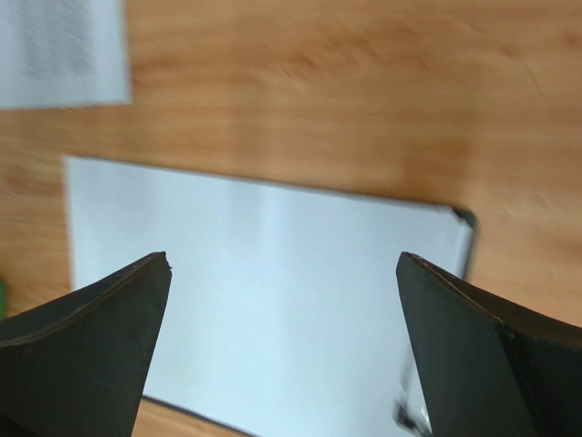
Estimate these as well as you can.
Say the depth of the surface at (107, 398).
A) 48 millimetres
B) 87 millimetres
C) 27 millimetres
Answer: B)
Please tell me whether the surface at (486, 377) or the surface at (548, 50) is farther from the camera.
A) the surface at (486, 377)
B) the surface at (548, 50)
Answer: B)
From the camera, how far is the surface at (167, 49)?
A) 523 millimetres
B) 270 millimetres
Answer: B)
For the log: distance between the surface at (83, 79) and the surface at (167, 49)?
A) 36 millimetres
B) 79 millimetres
Answer: B)
how far behind the surface at (443, 406), depth-wise, is the surface at (525, 110)?
A) 66 millimetres
B) 36 millimetres
C) 120 millimetres
Answer: C)
